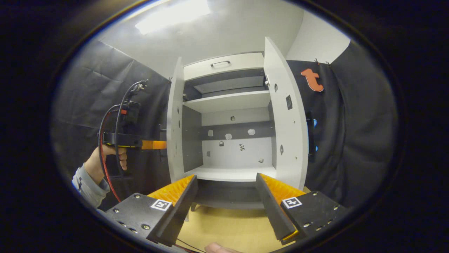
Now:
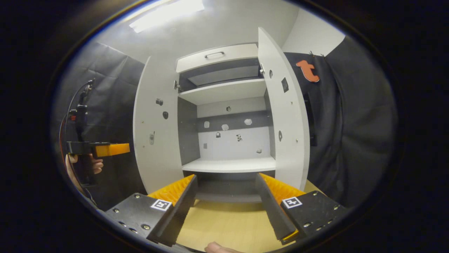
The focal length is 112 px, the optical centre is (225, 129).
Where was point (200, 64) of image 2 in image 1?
[206, 73]
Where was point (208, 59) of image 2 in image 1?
[214, 68]
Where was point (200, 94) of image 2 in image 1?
[205, 103]
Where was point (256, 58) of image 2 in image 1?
[261, 68]
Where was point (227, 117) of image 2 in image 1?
[230, 126]
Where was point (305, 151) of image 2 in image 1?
[303, 168]
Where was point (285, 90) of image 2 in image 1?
[289, 108]
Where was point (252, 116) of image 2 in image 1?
[256, 126]
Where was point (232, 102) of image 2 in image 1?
[237, 112]
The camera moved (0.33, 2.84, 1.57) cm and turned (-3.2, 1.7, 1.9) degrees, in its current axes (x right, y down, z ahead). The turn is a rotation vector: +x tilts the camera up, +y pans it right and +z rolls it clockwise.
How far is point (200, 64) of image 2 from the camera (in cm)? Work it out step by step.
In image 1: (206, 73)
Lens distortion: too large to triangulate
Estimated depth ≈ 54.8 cm
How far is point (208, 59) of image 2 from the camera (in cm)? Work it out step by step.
In image 1: (214, 68)
Lens distortion: too large to triangulate
Estimated depth ≈ 54.1 cm
